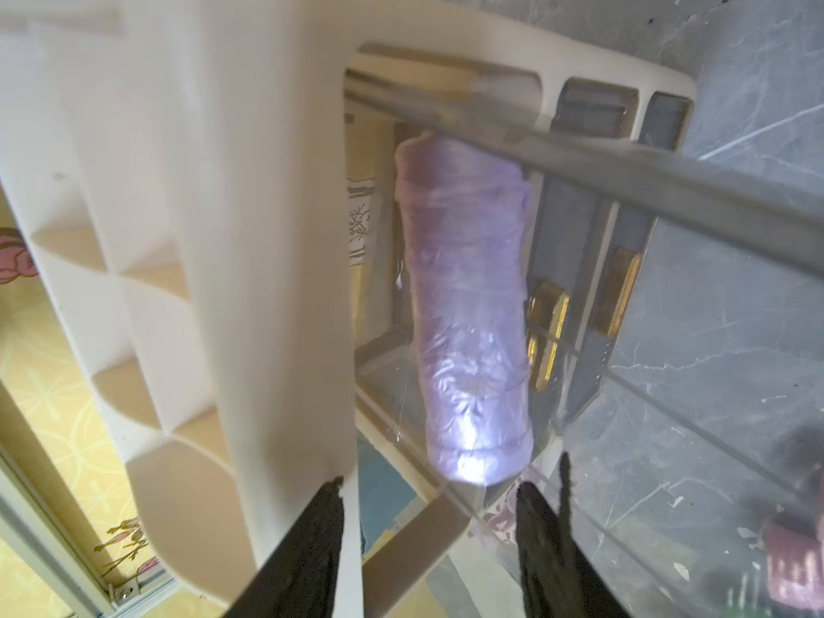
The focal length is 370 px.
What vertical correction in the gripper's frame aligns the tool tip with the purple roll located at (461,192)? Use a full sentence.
The TCP, moving up or down in the gripper's frame to center on the purple roll located at (461,192), needs to go 6.8 cm up.
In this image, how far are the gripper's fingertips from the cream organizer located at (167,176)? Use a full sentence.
From the fingertips, the distance to the cream organizer located at (167,176) comes to 8.8 cm.
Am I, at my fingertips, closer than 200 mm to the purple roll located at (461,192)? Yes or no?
Yes
